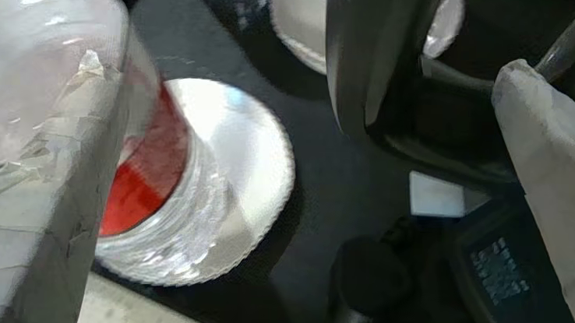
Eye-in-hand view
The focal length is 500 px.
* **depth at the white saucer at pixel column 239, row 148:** 8.8 in
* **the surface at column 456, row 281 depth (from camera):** 8.1 in
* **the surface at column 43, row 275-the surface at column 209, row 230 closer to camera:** the surface at column 43, row 275
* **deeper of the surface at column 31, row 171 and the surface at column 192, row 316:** the surface at column 192, row 316
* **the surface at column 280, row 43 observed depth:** 10.2 in
